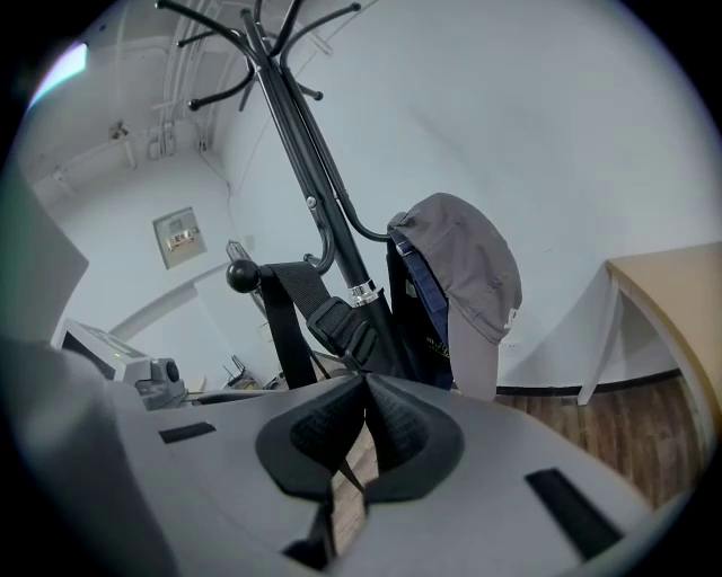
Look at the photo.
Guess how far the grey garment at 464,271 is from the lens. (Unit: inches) 6.5 inches
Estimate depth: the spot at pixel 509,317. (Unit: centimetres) 16.6 centimetres
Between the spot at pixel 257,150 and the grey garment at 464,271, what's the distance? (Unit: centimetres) 169.3 centimetres
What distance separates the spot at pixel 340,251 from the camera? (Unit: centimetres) 19.4 centimetres
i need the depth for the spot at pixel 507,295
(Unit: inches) 6.3 inches
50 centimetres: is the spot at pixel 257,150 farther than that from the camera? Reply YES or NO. YES
